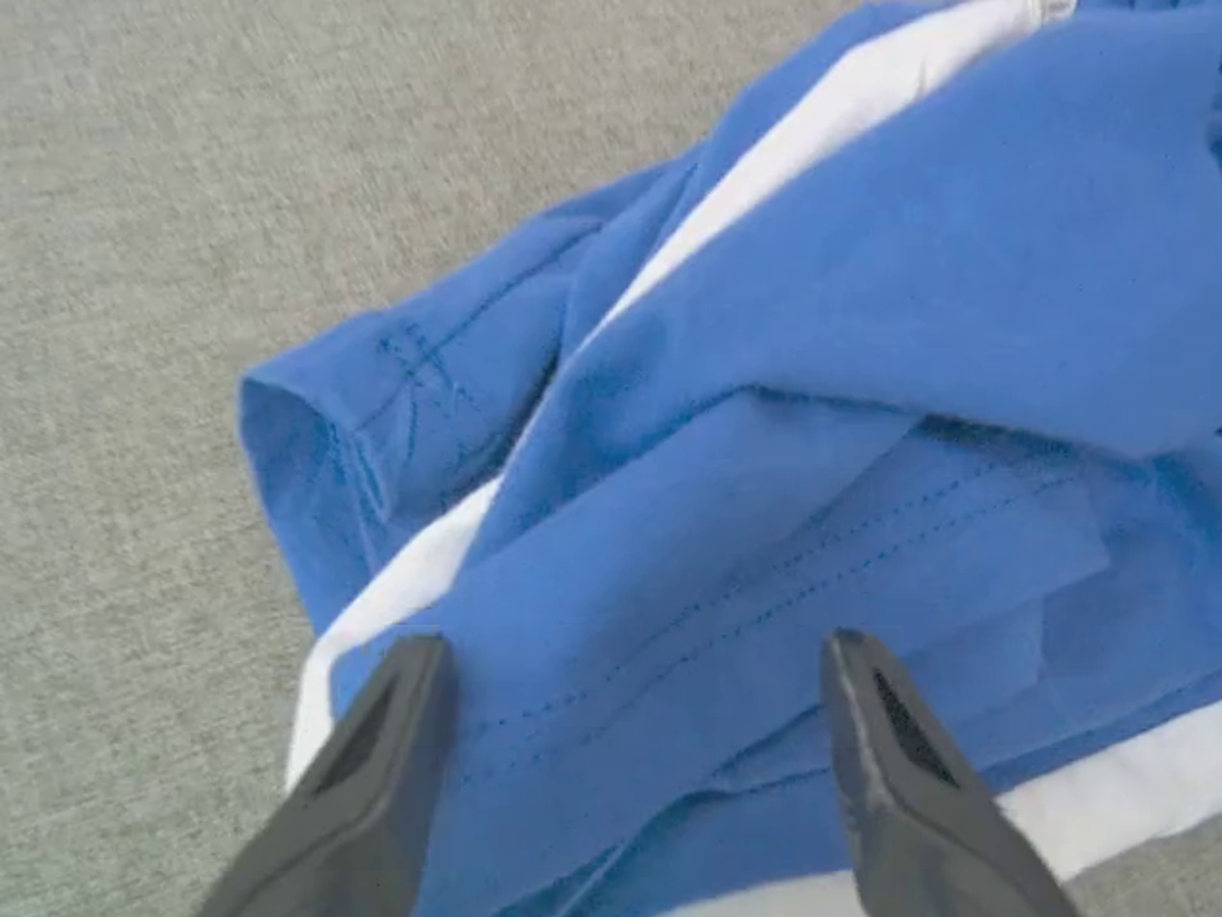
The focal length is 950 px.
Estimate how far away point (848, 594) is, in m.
0.12
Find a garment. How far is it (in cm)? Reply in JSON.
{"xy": [1013, 371], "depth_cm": 12.2}
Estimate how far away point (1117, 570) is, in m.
0.15
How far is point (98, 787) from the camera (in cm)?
13.6
